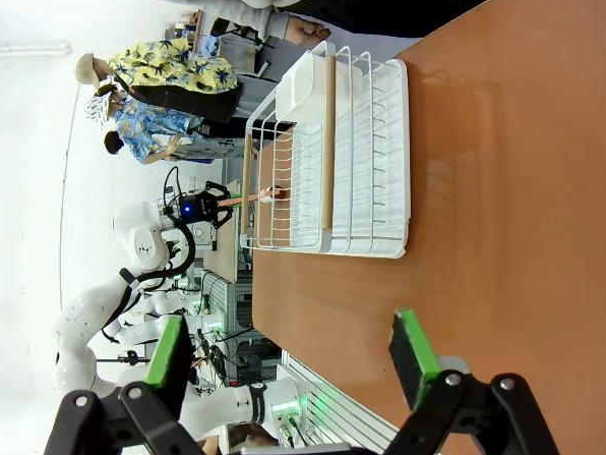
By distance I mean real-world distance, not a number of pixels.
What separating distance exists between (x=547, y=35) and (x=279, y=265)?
910 mm

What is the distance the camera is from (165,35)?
3.344m

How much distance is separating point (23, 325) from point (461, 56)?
13.083 ft

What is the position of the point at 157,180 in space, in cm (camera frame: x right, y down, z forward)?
(-149.2, -48.2, 355.2)

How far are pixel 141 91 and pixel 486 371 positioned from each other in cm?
176.2

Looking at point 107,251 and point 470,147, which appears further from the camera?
point 107,251

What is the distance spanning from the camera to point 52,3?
2478 millimetres

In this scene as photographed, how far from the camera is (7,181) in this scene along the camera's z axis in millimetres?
2801

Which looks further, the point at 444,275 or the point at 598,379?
the point at 444,275

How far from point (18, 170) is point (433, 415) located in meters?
4.039

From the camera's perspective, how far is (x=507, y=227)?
377 millimetres

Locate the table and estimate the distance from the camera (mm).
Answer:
(521, 183), 359 mm

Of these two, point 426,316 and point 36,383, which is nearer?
point 426,316

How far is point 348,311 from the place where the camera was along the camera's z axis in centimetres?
70.0

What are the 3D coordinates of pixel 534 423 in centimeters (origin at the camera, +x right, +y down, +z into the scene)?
(6.6, 5.6, 7.9)

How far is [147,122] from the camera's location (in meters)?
2.026

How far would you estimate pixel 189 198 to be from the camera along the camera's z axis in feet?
2.931

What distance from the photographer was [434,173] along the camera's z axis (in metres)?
0.496
